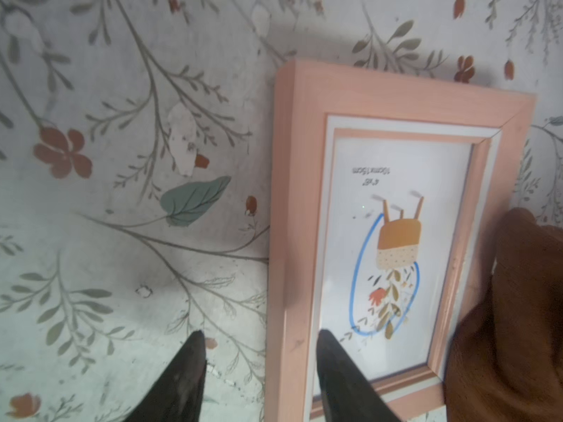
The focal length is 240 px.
| farthest of the surface at x=325, y=206 and the surface at x=221, y=404 | The surface at x=325, y=206 |
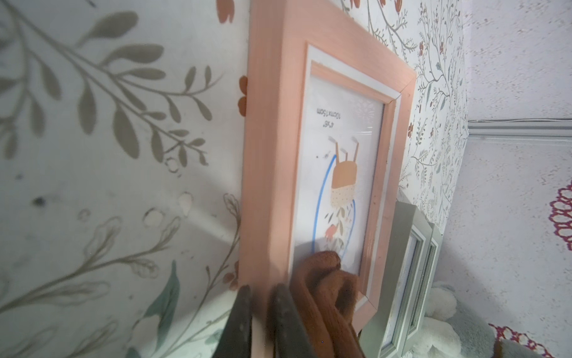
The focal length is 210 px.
| farthest of the surface at x=428, y=74 and the surface at x=346, y=93 | The surface at x=428, y=74 |
